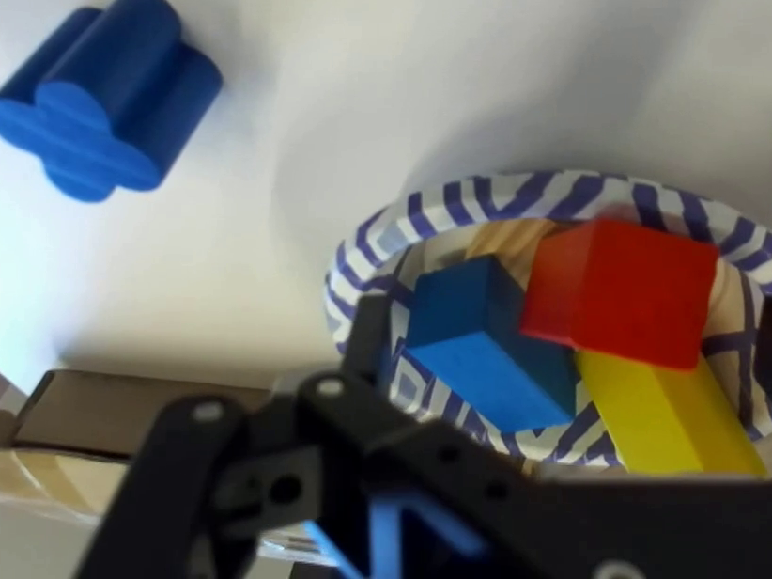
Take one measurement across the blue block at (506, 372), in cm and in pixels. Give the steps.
True size: about 6.3 cm
Edges: (426, 274), (551, 426)
Apparent size = sqrt((551 - 426)^2 + (426 - 274)^2) = 197 px
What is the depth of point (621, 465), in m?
0.24
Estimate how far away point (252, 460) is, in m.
0.11
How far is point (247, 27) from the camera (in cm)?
18.0
